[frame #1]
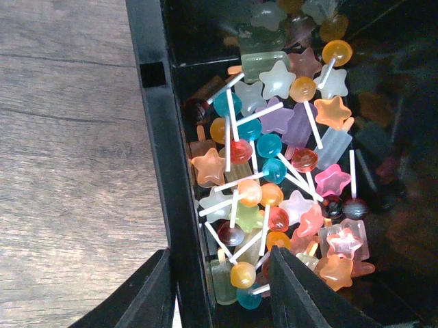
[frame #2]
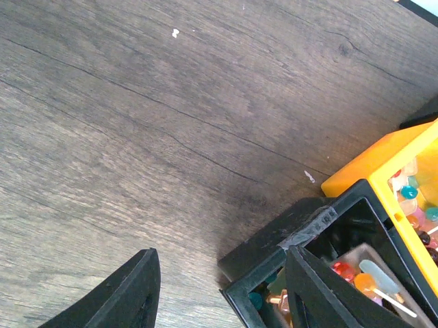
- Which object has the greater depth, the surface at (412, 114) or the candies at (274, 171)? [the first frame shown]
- the candies at (274, 171)
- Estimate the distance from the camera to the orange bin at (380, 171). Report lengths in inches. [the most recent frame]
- Somewhere near 7.2 inches.
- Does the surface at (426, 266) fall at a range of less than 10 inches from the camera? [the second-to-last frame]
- yes
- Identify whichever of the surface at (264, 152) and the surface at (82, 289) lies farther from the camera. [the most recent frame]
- The surface at (264, 152).
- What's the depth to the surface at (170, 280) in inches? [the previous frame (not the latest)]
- The depth is 3.3 inches.
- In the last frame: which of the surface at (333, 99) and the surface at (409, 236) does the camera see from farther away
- The surface at (333, 99) is the farther one.
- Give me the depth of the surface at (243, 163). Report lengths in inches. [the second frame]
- Roughly 9.6 inches from the viewpoint.
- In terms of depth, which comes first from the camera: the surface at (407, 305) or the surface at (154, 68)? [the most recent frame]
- I'd say the surface at (407, 305).
